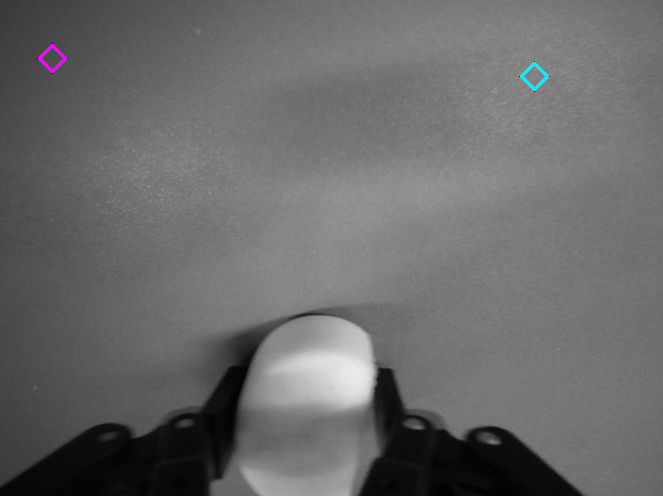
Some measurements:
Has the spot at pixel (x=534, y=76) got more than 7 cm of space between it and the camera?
Yes
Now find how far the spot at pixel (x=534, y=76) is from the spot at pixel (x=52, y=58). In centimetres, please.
15.2 cm
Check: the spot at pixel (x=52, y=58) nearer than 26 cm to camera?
Yes
